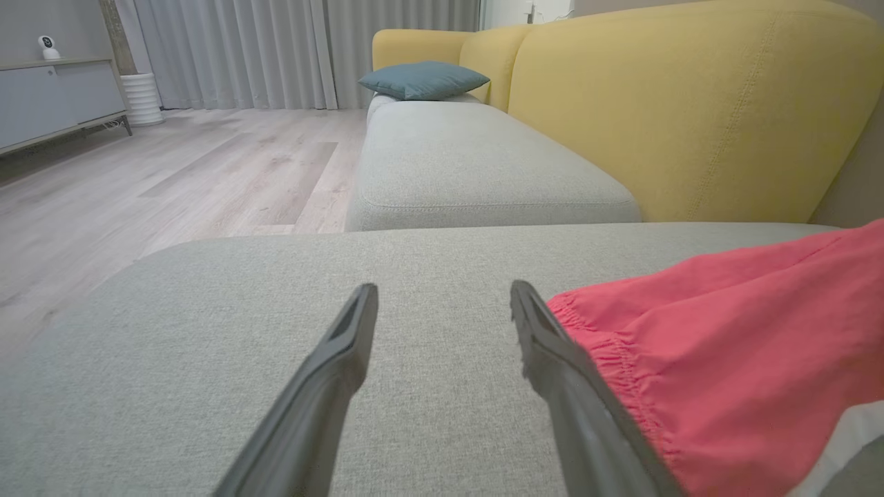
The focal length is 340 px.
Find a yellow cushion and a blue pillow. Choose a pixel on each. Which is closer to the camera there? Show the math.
Yellow cushion: at (710, 95), depth ~ 53.2 cm
Blue pillow: at (431, 80), depth ~ 150.6 cm
Comparison: 53.2 < 150.6
Closer to the camera: yellow cushion
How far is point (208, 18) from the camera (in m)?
2.830
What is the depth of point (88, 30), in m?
2.155
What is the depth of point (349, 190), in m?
1.510
